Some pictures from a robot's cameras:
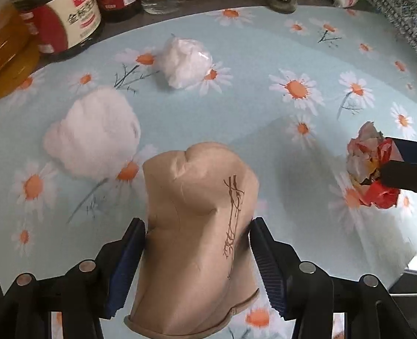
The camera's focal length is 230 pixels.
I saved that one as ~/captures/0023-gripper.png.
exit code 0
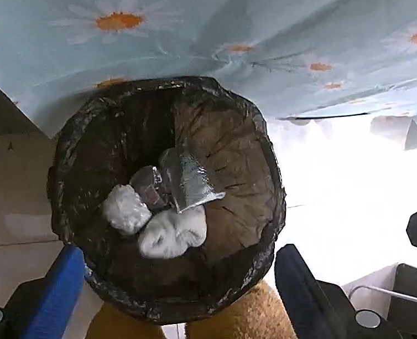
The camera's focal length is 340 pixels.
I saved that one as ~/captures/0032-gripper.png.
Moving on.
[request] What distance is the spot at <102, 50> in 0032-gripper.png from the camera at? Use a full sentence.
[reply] The picture puts the spot at <102, 50> in 0032-gripper.png at a depth of 7.5 in.
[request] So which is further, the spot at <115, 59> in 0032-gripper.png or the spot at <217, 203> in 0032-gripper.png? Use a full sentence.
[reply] Between the spot at <217, 203> in 0032-gripper.png and the spot at <115, 59> in 0032-gripper.png, the one that lies farther from the camera is the spot at <217, 203> in 0032-gripper.png.
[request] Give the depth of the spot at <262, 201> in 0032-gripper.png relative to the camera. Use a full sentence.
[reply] The spot at <262, 201> in 0032-gripper.png has a depth from the camera of 15.6 in.
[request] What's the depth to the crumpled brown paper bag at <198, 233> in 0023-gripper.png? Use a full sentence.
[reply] The depth of the crumpled brown paper bag at <198, 233> in 0023-gripper.png is 3.3 in.
